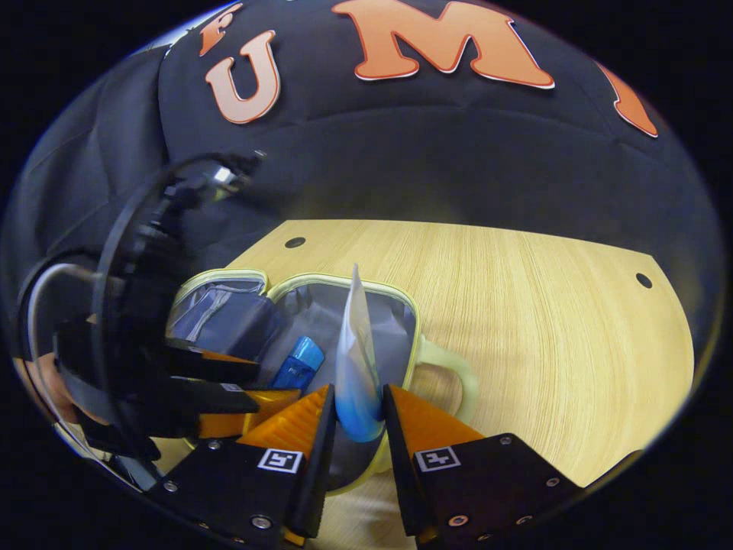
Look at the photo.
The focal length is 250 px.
- Please tell me the depth of the case at (322, 286) as seen from the camera. (Unit: inches) Leave out the unit.
= 13
- Please tell me the depth of point (442, 260) as seen from the camera. (Unit: inches) Leave out the unit.
= 18
- Please tell me the depth of the tube at (356, 359) as seen from the camera. (Unit: inches) Leave out the unit.
= 4
- Please tell me the depth of the bottle at (299, 365) as seen from the camera. (Unit: inches) Leave out the unit.
= 10
- Please tell me the depth of point (385, 241) as seen from the camera. (Unit: inches) Leave out the unit.
= 21
- Please tell me the depth of point (402, 431) as seen from the camera. (Unit: inches) Leave out the unit.
= 3
- For my depth test, please say which of point (501, 406) and point (560, 336) is the farther object.
= point (560, 336)
